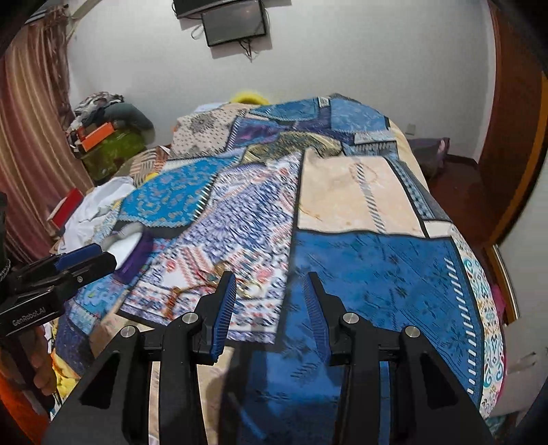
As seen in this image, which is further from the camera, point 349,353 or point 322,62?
point 322,62

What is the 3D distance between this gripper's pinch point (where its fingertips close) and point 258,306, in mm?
48

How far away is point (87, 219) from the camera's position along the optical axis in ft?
2.118

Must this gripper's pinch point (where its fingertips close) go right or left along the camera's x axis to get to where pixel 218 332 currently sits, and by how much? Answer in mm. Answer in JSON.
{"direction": "left", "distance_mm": 20}

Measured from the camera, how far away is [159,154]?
0.999 meters

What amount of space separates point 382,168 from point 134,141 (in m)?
1.851

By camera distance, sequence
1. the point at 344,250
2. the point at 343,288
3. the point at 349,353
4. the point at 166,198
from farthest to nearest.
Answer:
the point at 166,198
the point at 344,250
the point at 343,288
the point at 349,353

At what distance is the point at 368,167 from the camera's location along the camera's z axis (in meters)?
0.329

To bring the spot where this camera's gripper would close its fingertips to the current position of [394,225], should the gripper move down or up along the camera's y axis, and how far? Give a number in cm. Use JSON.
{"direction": "up", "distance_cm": 3.7}

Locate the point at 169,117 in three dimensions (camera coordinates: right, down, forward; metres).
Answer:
(-0.801, -0.900, 1.443)

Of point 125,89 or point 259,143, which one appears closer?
point 259,143

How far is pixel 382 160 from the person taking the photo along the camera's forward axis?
0.344m

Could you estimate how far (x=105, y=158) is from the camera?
3.999 feet

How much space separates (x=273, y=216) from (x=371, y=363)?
0.697 feet

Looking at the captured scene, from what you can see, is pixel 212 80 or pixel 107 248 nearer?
pixel 107 248

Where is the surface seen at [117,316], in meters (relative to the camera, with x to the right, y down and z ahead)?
(-0.157, 0.095, 0.167)

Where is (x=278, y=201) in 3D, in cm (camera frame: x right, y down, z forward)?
(1.5, -3.2, 26.9)

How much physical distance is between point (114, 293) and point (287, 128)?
667 millimetres

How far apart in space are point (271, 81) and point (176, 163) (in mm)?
1026

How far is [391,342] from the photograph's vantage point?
6.2 cm

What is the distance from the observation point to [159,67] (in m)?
1.115

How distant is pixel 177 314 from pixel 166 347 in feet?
0.418

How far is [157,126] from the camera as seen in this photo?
1507 millimetres

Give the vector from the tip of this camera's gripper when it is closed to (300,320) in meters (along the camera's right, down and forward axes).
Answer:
(0.024, 0.034, 0.019)

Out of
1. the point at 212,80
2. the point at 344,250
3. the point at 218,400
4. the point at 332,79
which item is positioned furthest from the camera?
the point at 212,80

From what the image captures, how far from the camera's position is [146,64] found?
1.081 m

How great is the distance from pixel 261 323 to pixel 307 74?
4.902 ft
